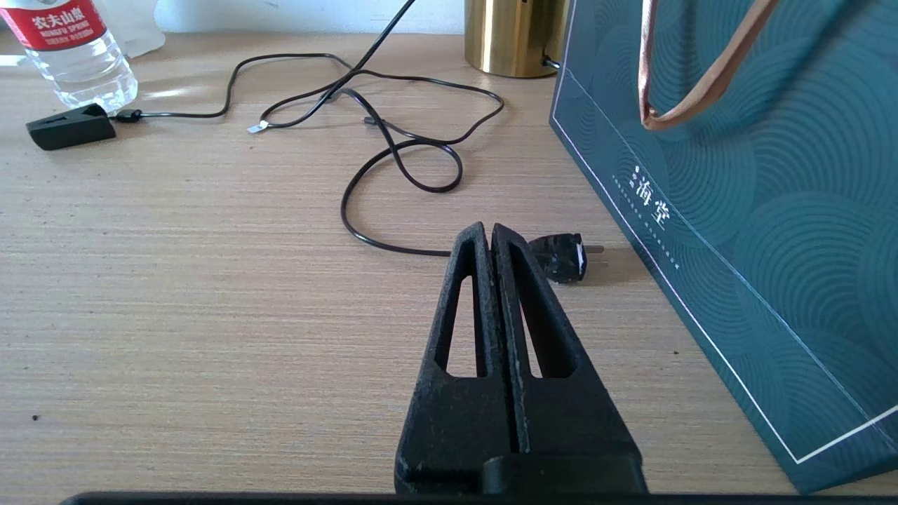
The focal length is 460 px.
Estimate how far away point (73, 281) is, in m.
0.294
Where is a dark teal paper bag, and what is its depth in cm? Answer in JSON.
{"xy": [743, 211], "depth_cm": 20.7}
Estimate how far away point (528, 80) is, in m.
0.466
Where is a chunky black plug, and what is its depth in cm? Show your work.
Pixel: (562, 257)
Endpoints: (554, 234), (564, 283)
Apparent span = √((564 - 554)² + (283 - 234)²) = 50 px
Physical span ≈ 3.1 cm
Depth = focal length × physical span / apparent span = 460 × 3.1 / 50 = 28.5 cm
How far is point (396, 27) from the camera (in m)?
0.548
